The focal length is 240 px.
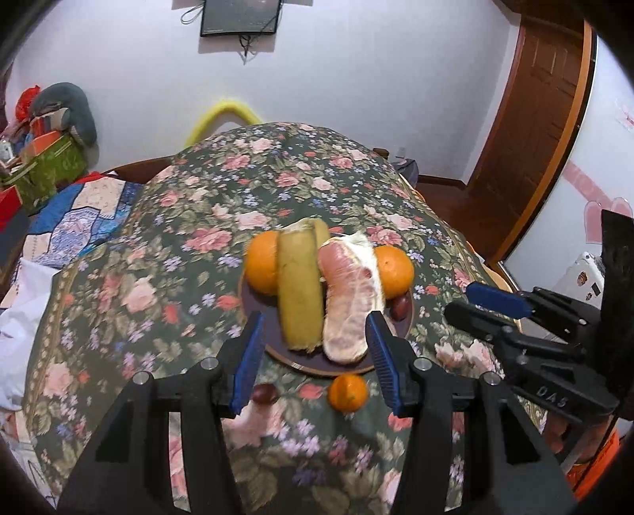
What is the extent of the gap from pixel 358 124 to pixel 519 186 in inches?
55.24

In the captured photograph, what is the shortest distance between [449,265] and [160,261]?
425mm

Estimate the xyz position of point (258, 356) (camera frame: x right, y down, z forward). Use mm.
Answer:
(-25, 43, 96)

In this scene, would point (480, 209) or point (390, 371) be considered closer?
point (390, 371)

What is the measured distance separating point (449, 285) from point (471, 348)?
113 mm

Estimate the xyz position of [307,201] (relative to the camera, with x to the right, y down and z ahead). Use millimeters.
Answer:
(-18, -95, 424)

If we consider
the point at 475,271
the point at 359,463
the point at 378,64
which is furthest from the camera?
the point at 378,64

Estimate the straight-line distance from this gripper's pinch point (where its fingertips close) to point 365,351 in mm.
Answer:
82

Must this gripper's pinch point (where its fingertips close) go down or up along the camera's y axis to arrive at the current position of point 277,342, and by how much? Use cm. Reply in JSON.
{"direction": "down", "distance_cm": 4.6}

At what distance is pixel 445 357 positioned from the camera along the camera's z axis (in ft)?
0.750

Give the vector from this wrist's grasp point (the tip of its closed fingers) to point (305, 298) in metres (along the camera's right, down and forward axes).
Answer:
(-0.010, 0.000, 0.066)

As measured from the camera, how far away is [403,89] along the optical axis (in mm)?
1304

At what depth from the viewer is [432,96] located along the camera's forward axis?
1.373 m

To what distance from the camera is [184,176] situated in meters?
0.472

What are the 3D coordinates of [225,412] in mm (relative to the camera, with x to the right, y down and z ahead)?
(-29, 50, 62)

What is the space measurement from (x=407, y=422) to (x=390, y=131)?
1.788 metres

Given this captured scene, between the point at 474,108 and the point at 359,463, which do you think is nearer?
the point at 359,463

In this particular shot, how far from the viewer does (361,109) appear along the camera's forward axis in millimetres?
1373

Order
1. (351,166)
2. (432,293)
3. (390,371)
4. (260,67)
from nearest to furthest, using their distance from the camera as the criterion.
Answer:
(390,371) → (432,293) → (351,166) → (260,67)

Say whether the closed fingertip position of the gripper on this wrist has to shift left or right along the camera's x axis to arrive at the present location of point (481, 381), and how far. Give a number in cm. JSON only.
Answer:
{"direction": "right", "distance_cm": 5.4}

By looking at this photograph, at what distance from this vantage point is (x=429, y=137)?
5.416ft

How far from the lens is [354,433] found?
164mm

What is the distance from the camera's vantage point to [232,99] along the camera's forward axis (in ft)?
3.649

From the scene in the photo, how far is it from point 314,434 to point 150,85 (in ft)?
5.186

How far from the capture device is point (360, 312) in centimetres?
20.0

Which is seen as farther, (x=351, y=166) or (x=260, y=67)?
(x=260, y=67)

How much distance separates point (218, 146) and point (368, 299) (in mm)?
542
